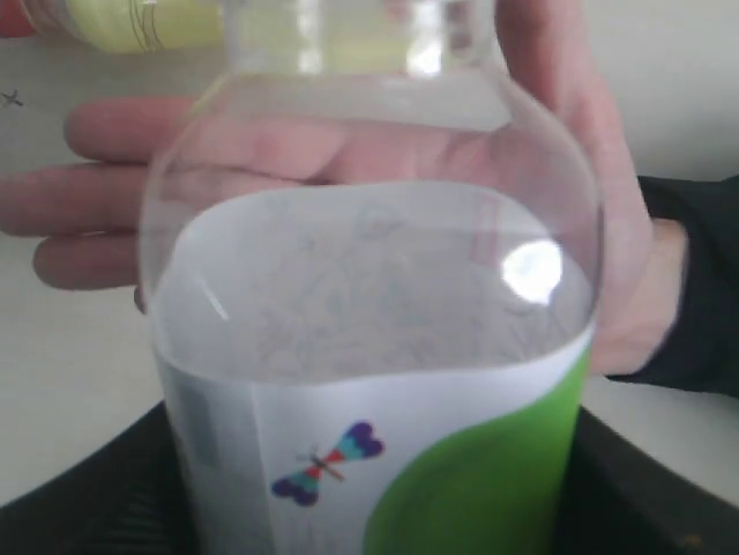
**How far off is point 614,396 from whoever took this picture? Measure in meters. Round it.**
Roughly 0.32 meters from the viewpoint.

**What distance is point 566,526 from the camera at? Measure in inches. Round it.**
Roughly 4 inches.

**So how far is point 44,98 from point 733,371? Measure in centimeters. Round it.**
Around 29 centimeters.

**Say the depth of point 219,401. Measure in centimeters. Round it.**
The camera is 6 centimeters from point 219,401.

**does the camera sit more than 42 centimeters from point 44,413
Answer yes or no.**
no

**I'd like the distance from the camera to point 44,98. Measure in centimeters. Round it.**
Roughly 26 centimeters.

